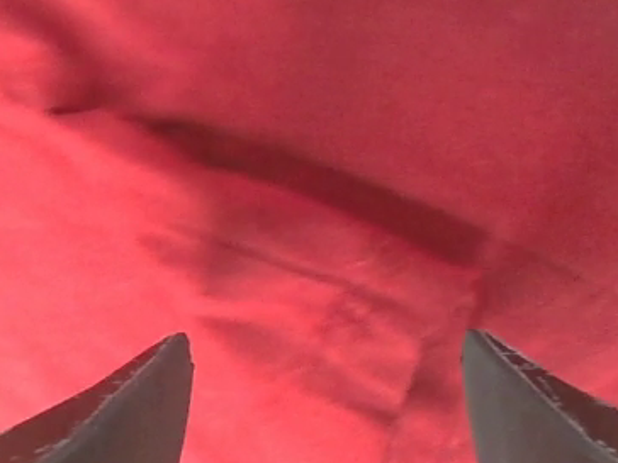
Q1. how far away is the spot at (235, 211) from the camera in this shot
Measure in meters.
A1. 0.162

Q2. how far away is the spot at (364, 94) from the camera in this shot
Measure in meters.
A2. 0.139

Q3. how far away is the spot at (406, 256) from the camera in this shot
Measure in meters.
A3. 0.155

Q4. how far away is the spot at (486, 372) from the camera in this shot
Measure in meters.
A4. 0.126

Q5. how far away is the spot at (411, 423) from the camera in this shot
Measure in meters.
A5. 0.179

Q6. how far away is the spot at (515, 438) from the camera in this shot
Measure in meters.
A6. 0.105

